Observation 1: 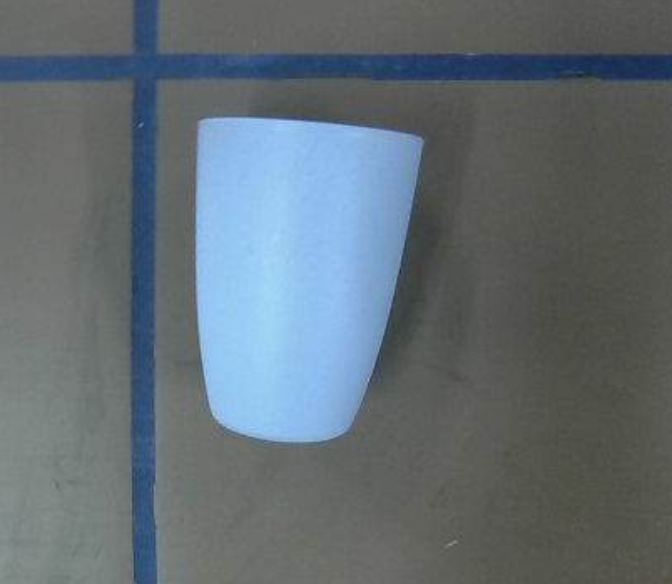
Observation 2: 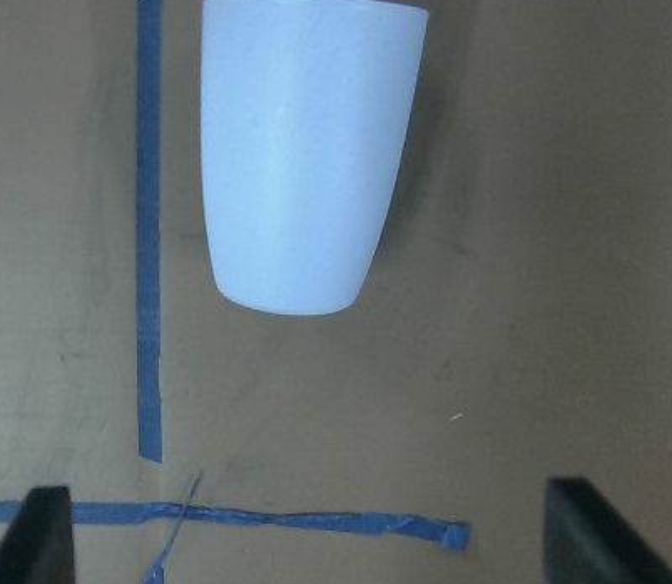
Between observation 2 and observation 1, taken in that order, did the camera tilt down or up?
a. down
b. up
b

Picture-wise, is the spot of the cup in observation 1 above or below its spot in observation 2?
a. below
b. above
a

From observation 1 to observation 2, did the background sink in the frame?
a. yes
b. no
b

